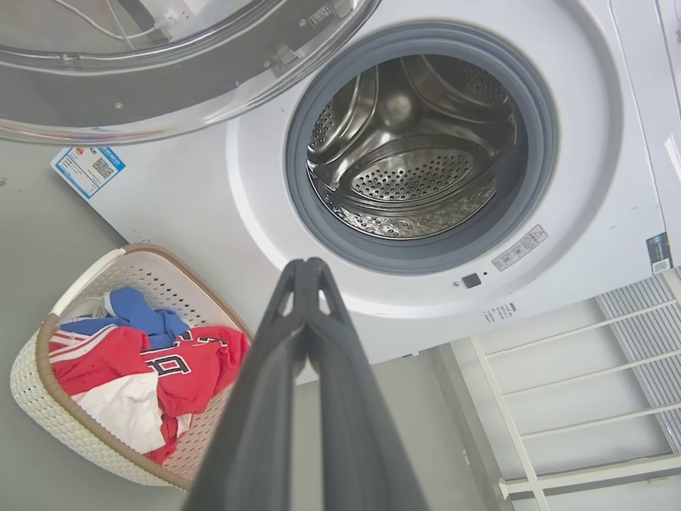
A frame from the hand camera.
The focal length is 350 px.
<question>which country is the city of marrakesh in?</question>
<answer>it's in morocco</answer>
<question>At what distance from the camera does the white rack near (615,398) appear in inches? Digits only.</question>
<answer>65.7</answer>
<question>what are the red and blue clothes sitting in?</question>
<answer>basket</answer>
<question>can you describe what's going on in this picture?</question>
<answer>a front-loading washing machine stands with its door wide open and nothing visible in its metal drum. a basket holding red, white and blue clothes sits on the floor nearby, and there's a white rack on the other side. a dark gripper reaches in from the edge of the view.</answer>
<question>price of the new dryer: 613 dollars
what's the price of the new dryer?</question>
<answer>the new dryer is 613 dollars.</answer>
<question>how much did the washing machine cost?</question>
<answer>i can't tell what it cost from the photo.</answer>
